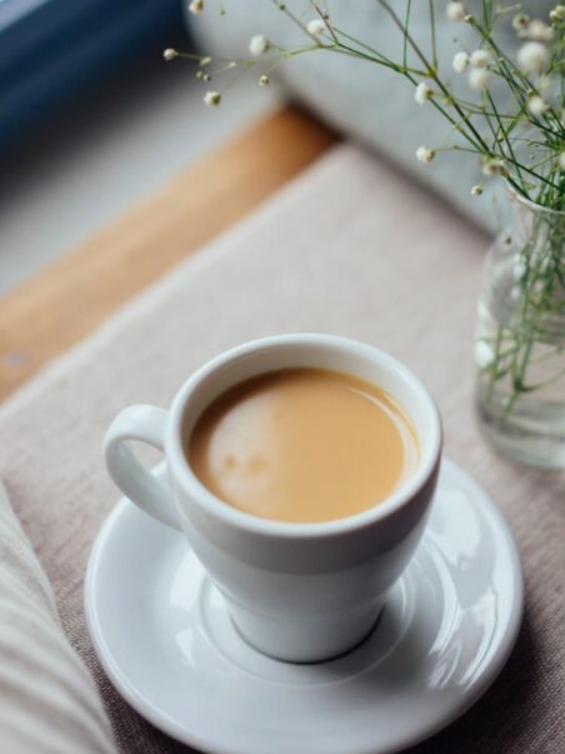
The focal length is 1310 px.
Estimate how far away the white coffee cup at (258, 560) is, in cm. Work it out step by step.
Edges: (131, 407), (341, 653)
Real span ≈ 14.8 cm
Span in pixels = √((341 - 131)² + (653 - 407)²) = 323 px
Depth = focal length × real span / span in pixels = 1310 × 14.8 / 323 = 60.0 cm
